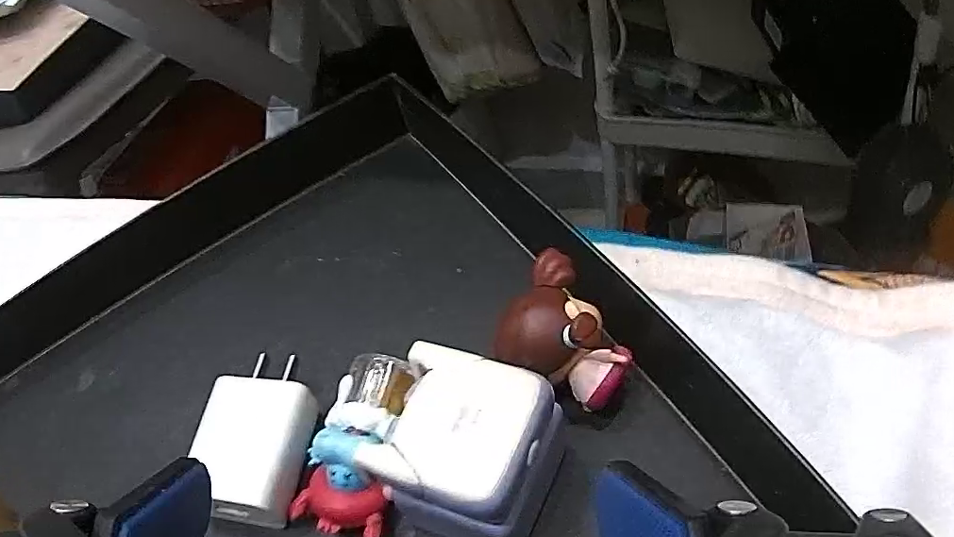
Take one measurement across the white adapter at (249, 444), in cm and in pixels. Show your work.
True span ≈ 4.8 cm
Edge pixels: (229, 519), (268, 379)
Apparent span = √((268 − 229)² + (519 − 379)²) = 145 px
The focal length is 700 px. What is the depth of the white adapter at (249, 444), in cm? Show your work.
Depth = focal length × true span / apparent span = 700 × 4.8 / 145 = 23.2 cm
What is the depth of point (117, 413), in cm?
26.0
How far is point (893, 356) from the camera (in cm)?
18.3
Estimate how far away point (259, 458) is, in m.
0.210
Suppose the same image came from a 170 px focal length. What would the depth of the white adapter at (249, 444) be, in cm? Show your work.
Depth = focal length × true span / apparent span = 170 × 4.8 / 145 = 5.6 cm
